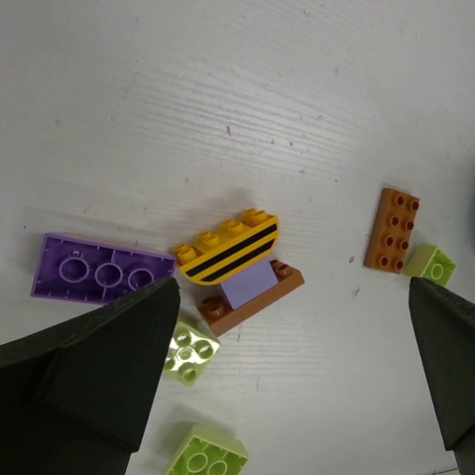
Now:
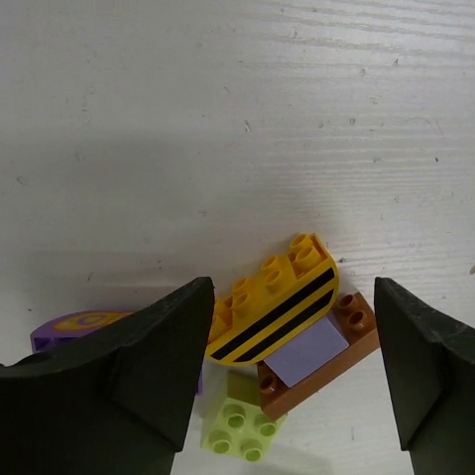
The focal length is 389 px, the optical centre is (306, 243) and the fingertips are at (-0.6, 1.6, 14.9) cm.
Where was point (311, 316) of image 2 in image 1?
[258, 255]
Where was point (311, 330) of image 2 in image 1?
[256, 266]
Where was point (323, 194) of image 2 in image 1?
[266, 187]
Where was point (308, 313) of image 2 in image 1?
[256, 253]
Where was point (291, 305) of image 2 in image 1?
[244, 246]
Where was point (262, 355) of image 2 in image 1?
[220, 278]
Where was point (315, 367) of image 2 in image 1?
[255, 295]
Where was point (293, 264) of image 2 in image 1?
[245, 222]
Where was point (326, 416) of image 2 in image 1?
[240, 364]
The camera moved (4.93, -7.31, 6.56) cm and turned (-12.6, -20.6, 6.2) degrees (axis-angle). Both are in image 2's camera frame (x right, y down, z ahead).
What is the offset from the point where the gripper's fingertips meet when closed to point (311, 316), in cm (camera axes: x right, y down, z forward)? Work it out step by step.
Match in image 1: (258, 255)
Lens distortion: small
With the camera's turn undone = (258, 255) rotated by (12.6, 20.6, -6.2) degrees = (397, 165)
Shift in y = 165 - 316 = -151 px
Pixels from centre = 165 - 243 = -78 px
Depth = (focal length * move down - pixels from centre * move ahead) / shift = (389 * (-7.31) - (-78) * 6.56) / (-151) = (-2843.59 - (-511.68)) / (-151) = -2331.91 / (-151) = 15.4 cm
Right of the camera = (x - centre x) * depth / focal length = (311 - 306) * 15.4 / 389 = 0.2 cm
Down from the camera = (y - centre y) * depth / focal length = (316 - 243) * 15.4 / 389 = 2.9 cm
From the fingertips = (right, down, depth) - fingertips = (0.2, 2.9, 15.4) - (-0.6, 1.6, 14.9) = (0.8, 1.3, 0.5) cm
Between the fingers? maybe
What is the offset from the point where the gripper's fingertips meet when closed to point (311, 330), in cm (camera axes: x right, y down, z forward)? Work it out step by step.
Match in image 1: (256, 266)
Lens distortion: small
With the camera's turn undone = (256, 266) rotated by (12.6, 20.6, -6.2) degrees = (396, 176)
Shift in y = 176 - 330 = -154 px
Pixels from centre = 176 - 243 = -67 px
Depth = (focal length * move down - pixels from centre * move ahead) / shift = (389 * (-7.31) - (-67) * 6.56) / (-154) = (-2843.59 - (-439.52)) / (-154) = -2404.07 / (-154) = 15.6 cm
Right of the camera = (x - centre x) * depth / focal length = (311 - 306) * 15.6 / 389 = 0.2 cm
Down from the camera = (y - centre y) * depth / focal length = (330 - 243) * 15.6 / 389 = 3.5 cm
From the fingertips = (right, down, depth) - fingertips = (0.2, 3.5, 15.6) - (-0.6, 1.6, 14.9) = (0.8, 1.9, 0.7) cm
Between the fingers? maybe
